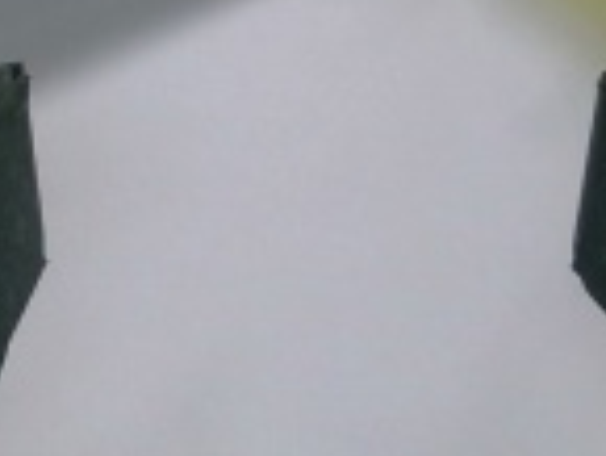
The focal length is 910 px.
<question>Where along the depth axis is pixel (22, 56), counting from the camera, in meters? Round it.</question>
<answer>0.24 m</answer>
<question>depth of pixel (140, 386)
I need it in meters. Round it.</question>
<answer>0.22 m</answer>
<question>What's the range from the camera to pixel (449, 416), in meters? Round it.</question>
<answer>0.25 m</answer>
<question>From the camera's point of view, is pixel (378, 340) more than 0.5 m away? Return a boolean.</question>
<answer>false</answer>
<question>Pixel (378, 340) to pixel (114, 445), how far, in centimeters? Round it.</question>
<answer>8 cm</answer>
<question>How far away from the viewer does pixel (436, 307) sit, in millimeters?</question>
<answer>268 mm</answer>
